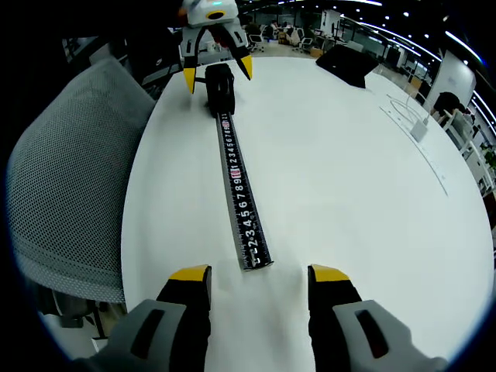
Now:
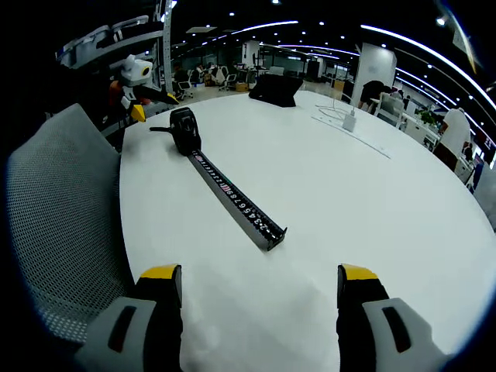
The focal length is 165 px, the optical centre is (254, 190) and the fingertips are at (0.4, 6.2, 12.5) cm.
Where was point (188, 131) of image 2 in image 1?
[219, 91]
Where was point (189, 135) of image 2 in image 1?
[221, 95]
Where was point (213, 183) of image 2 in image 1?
[225, 162]
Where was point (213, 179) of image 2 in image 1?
[227, 157]
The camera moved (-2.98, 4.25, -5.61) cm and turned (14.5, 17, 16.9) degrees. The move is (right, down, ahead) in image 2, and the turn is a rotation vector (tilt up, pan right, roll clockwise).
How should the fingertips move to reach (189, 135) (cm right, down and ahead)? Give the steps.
Same point in image 1: (221, 95)
Lens distortion: large, but it mostly cancels out here
Without the rotation = (221, 95) rotated by (-14.5, -17, -16.9) degrees = (150, 157)
Parallax in x = 150 - 189 = -39 px
Pixels from centre = 150 - 254 = -104 px
Depth = (focal length * move right - pixels from centre * move ahead) / parallax = (165 * (-2.98) - (-104) * (-5.61)) / (-39) = (-491.7 - 583.44) / (-39) = -1075.14 / (-39) = 27.6 cm
Right of the camera: about -12.1 cm
Down from the camera: about -10.2 cm
Offset = (right, down, depth) - fingertips = (-12.1, -10.2, 27.6) - (0.4, 6.2, 12.5) = (-12.5, -16.4, 15.1) cm
Between the fingers? no
